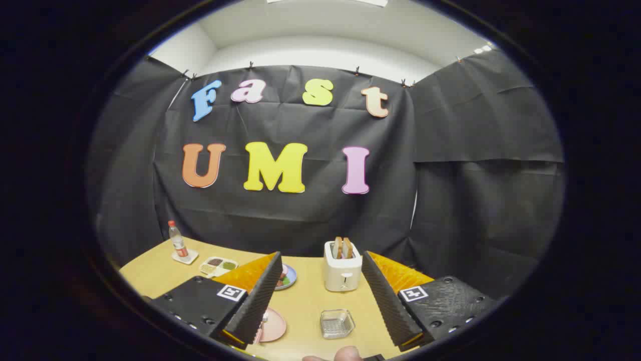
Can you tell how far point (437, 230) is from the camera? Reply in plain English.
About 67.2 cm from the camera.
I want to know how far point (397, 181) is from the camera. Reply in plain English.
It's 89.1 cm away.
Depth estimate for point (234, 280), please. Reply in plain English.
Approximately 7.7 cm.
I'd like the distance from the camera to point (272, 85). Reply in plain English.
85.6 cm.
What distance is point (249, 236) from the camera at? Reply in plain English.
79.0 cm, roughly.
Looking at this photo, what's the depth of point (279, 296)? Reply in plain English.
41.2 cm or so.
